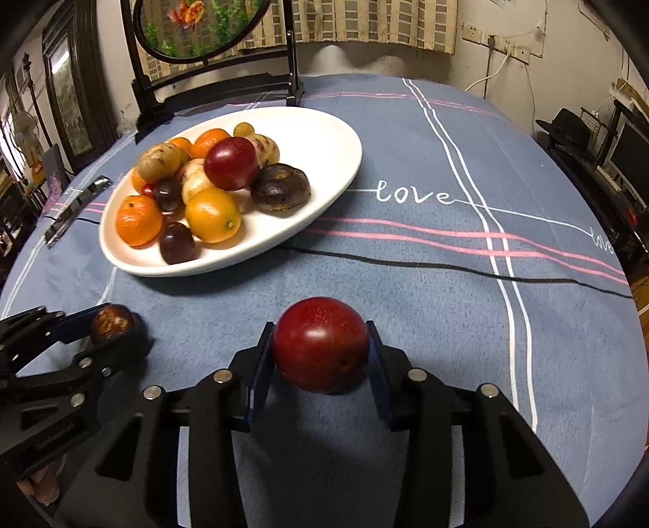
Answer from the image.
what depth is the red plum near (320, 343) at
90 millimetres
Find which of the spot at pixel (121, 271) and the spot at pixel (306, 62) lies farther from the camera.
The spot at pixel (306, 62)
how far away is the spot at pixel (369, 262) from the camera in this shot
154 millimetres
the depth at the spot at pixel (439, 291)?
136 millimetres
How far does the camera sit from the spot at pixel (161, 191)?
165 millimetres
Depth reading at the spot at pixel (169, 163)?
165 millimetres
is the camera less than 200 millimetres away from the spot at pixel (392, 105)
No
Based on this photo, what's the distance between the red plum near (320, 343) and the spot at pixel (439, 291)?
85 millimetres
